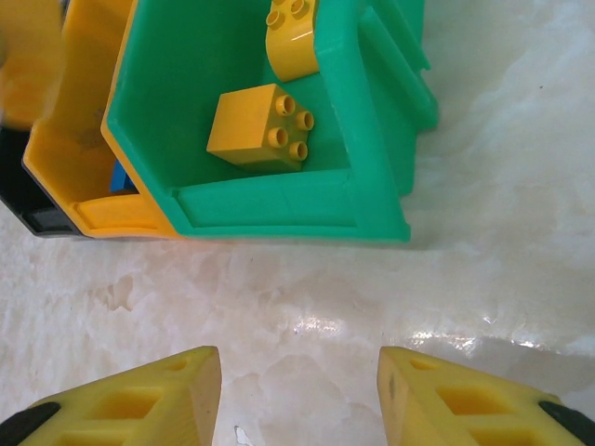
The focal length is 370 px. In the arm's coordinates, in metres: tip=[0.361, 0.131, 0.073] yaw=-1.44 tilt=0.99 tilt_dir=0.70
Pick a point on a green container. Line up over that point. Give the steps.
Green container: pixel (192, 51)
Spot straight below the gripper: (401, 360)
Gap right in the image ≈ -0.070 m
Gap up in the image ≈ 0.148 m
Image right, in the arm's axes = (cos(yaw), sin(yaw)) = (cos(-1.44), sin(-1.44)) = (0.130, -0.991)
Image up, in the arm's axes = (-sin(yaw), cos(yaw)) = (0.991, 0.130)
Move = gap right × image right + gap up × image up = -0.070 × (0.130, -0.991) + 0.148 × (0.991, 0.130) = (0.138, 0.089) m
Goal = tip + move = (0.361, 0.131) + (0.138, 0.089) = (0.499, 0.220) m
Distance to move = √(0.138² + 0.089²) = 0.164 m
Lined up already (within 0.02 m)? 0.164 ≥ 0.02, so no
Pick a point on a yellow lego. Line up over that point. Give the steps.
Yellow lego: pixel (261, 127)
Spot straight below the gripper: (401, 360)
Gap right in the image ≈ -0.039 m
Gap up in the image ≈ 0.100 m
Image right, in the arm's axes = (cos(yaw), sin(yaw)) = (cos(-1.44), sin(-1.44)) = (0.130, -0.991)
Image up, in the arm's axes = (-sin(yaw), cos(yaw)) = (0.991, 0.130)
Move = gap right × image right + gap up × image up = -0.039 × (0.130, -0.991) + 0.100 × (0.991, 0.130) = (0.094, 0.052) m
Goal = tip + move = (0.361, 0.131) + (0.094, 0.052) = (0.455, 0.183) m
Distance to move = √(0.094² + 0.052²) = 0.107 m
Lined up already (within 0.02 m)? 0.107 ≥ 0.02, so no
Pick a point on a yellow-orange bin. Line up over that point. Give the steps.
Yellow-orange bin: pixel (69, 157)
Spot straight below the gripper: (401, 360)
Gap right in the image ≈ -0.199 m
Gap up in the image ≈ 0.131 m
Image right, in the arm's axes = (cos(yaw), sin(yaw)) = (cos(-1.44), sin(-1.44)) = (0.130, -0.991)
Image up, in the arm's axes = (-sin(yaw), cos(yaw)) = (0.991, 0.130)
Move = gap right × image right + gap up × image up = -0.199 × (0.130, -0.991) + 0.131 × (0.991, 0.130) = (0.104, 0.214) m
Goal = tip + move = (0.361, 0.131) + (0.104, 0.214) = (0.465, 0.345) m
Distance to move = √(0.104² + 0.214²) = 0.238 m
Lined up already (within 0.02 m)? 0.238 ≥ 0.02, so no
